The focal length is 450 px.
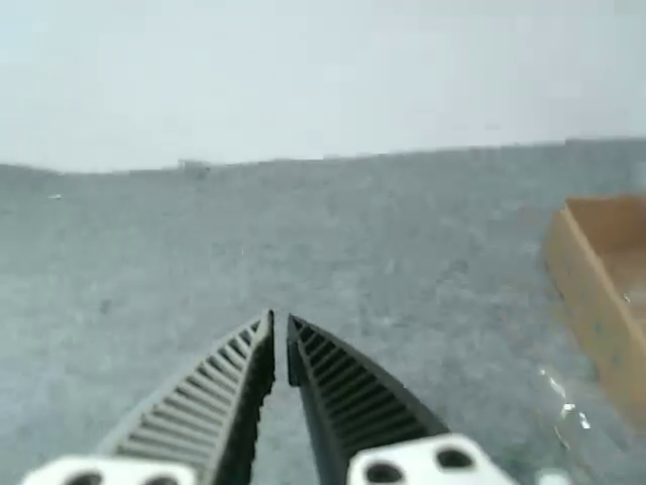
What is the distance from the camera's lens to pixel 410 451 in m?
0.07

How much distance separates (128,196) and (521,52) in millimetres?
476

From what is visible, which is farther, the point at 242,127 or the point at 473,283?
the point at 242,127

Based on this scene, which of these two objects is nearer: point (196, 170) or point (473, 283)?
point (473, 283)

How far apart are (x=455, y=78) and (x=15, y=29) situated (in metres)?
0.51

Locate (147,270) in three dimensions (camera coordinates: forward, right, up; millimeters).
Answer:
(442, -168, -24)

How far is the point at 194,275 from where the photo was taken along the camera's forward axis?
428mm

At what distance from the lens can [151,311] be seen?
1.314 ft

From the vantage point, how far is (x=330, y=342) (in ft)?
0.37

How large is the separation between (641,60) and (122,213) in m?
0.60

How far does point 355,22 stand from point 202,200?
260 millimetres

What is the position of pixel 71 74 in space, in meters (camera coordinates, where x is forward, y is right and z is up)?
(0.567, -0.311, 0.212)

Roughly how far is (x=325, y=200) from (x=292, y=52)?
182mm

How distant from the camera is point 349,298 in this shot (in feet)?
1.26

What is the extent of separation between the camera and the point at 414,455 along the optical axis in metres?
0.07

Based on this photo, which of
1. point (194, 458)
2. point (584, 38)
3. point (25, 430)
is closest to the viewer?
point (194, 458)

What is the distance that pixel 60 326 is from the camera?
0.39 m

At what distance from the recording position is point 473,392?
309mm

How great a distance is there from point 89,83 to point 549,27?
54.6cm

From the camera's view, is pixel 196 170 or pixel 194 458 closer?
pixel 194 458

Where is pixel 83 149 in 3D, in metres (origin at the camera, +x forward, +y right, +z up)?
(0.633, -0.330, 0.133)

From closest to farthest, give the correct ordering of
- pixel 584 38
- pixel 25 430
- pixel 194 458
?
pixel 194 458 → pixel 25 430 → pixel 584 38

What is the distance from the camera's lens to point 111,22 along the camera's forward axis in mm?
517
